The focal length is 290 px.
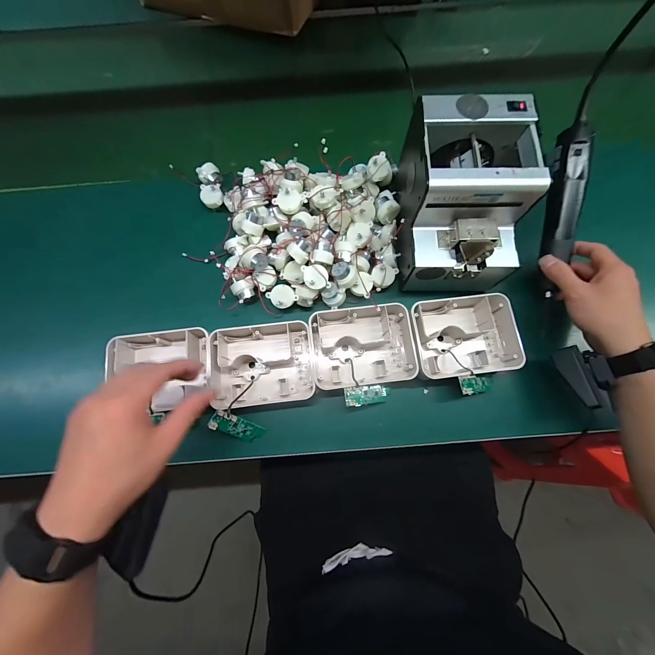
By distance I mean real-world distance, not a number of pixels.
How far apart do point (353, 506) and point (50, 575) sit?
0.36 metres

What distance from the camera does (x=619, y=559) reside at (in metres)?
0.83

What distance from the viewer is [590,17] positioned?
49.7 centimetres

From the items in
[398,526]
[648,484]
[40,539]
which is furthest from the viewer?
[398,526]

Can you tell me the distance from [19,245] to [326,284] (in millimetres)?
542

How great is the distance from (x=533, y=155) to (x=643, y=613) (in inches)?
49.83

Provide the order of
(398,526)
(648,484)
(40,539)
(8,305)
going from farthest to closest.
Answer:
(8,305) > (398,526) > (648,484) > (40,539)

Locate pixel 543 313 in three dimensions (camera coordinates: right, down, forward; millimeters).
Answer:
(294, -19, 393)

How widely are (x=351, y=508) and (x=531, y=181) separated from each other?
0.49 m

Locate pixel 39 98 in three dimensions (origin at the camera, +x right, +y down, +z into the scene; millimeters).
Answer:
(-682, -543, 685)

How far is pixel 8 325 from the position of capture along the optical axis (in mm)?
479

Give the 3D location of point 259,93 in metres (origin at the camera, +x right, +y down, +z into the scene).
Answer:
(-0.187, -0.643, 0.793)

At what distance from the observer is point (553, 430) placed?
357 mm

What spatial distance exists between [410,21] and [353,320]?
69.8 cm

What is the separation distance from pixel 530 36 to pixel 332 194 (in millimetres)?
590

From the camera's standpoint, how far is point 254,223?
402mm

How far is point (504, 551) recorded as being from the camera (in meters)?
0.40

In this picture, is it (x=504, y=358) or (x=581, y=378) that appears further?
(x=504, y=358)

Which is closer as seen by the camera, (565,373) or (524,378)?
(565,373)

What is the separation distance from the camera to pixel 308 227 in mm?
404

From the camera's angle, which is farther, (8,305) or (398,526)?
(8,305)

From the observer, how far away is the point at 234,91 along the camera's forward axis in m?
0.78

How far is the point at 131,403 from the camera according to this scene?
0.23 meters
